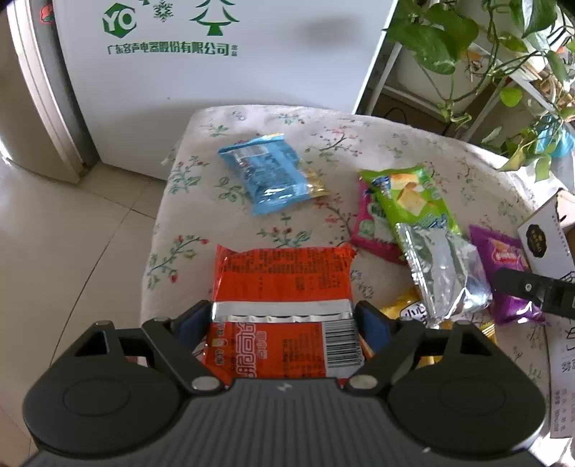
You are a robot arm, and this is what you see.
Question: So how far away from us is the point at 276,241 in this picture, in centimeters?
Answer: Roughly 18.7 cm from the viewpoint.

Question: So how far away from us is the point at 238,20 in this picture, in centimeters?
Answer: Roughly 21.0 cm from the viewpoint.

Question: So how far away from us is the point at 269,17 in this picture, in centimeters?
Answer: Roughly 20.2 cm from the viewpoint.

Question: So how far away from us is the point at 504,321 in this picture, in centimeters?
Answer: Roughly 15.5 cm from the viewpoint.

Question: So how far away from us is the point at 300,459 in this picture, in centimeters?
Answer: Roughly 3.6 cm from the viewpoint.

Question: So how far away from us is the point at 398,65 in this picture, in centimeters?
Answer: Roughly 44.7 cm from the viewpoint.

